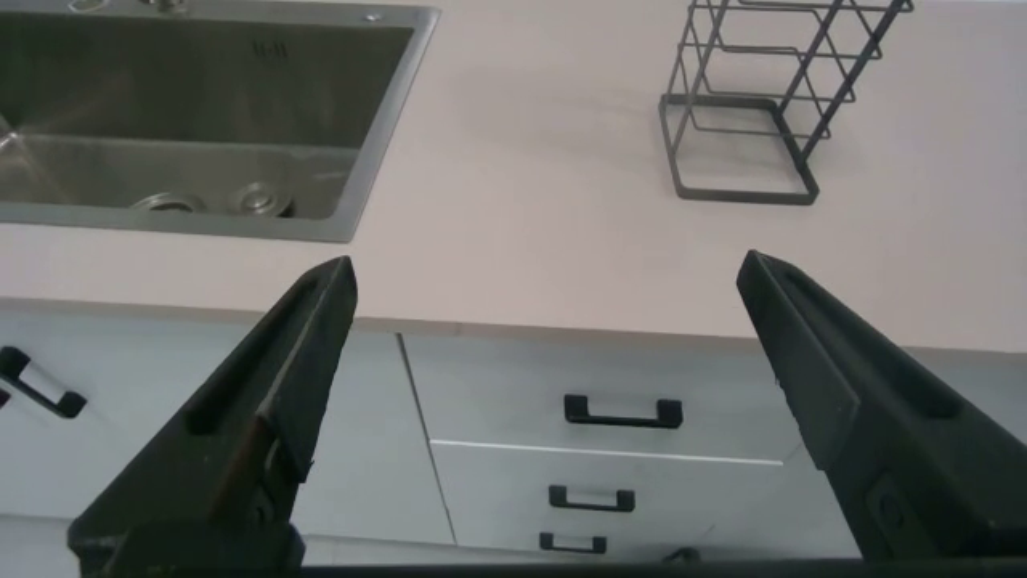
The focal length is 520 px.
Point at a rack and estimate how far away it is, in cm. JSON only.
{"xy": [740, 101], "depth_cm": 50.1}
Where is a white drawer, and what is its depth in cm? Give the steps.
Pixel: (694, 492)
Edge pixels: (443, 495), (735, 513)
Size in the image = √((735 - 443)² + (513 - 495)²) = 293 px
True size ≈ 36.6 cm
Depth = focal length × true size / size in the image = 520 × 36.6 / 293 = 65.0 cm
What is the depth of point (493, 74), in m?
0.523
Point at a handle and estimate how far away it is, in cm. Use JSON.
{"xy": [16, 360], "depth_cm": 41.3}
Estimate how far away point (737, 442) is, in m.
0.488
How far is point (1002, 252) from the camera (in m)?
0.386
